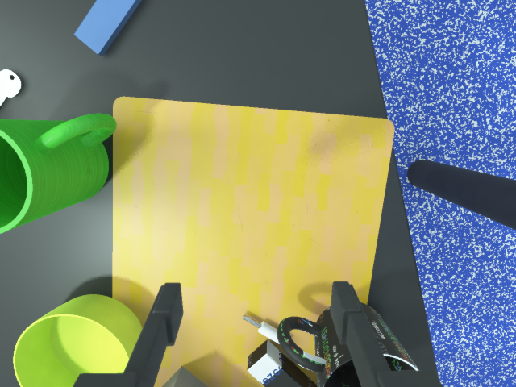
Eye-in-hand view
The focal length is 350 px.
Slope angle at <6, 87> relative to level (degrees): 0
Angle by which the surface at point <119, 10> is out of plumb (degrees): 90
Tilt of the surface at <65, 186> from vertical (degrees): 0
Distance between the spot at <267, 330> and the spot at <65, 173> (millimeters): 202
